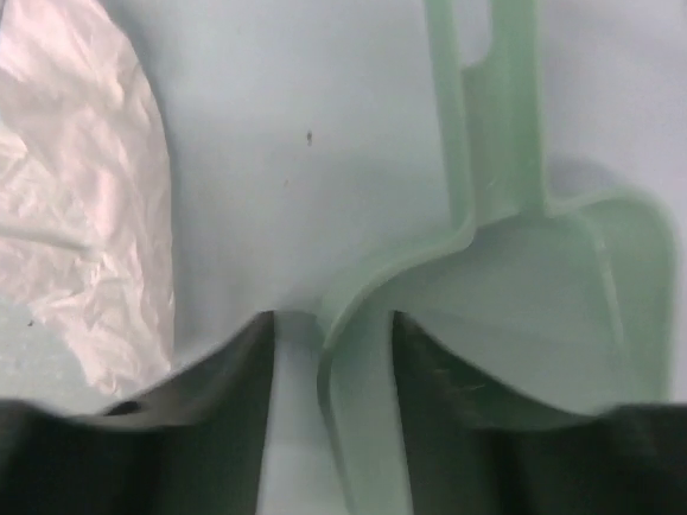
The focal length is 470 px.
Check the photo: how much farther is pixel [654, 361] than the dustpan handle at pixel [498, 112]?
4.0 centimeters.
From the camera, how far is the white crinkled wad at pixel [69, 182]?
12.7 centimeters.
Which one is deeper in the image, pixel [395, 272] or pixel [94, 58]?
Pixel [395, 272].
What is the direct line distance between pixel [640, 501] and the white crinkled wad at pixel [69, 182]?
14.2 centimeters.
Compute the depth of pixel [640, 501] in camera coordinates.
3.3 centimeters.
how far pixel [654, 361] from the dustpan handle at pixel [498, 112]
13.7 centimeters.
